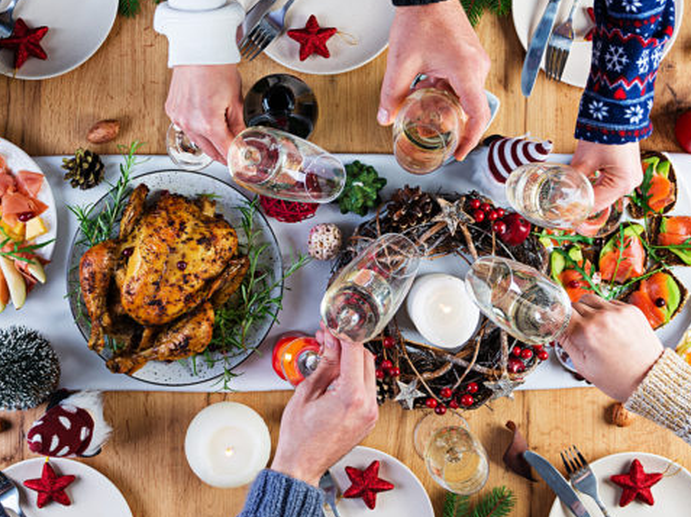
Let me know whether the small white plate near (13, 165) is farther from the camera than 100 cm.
no

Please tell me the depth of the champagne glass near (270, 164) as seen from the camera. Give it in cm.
70.4 cm

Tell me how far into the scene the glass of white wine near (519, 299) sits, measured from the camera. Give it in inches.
27.7 in

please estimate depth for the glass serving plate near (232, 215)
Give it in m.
0.838 m

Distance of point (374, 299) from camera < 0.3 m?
no

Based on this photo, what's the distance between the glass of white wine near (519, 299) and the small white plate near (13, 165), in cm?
58.3 cm

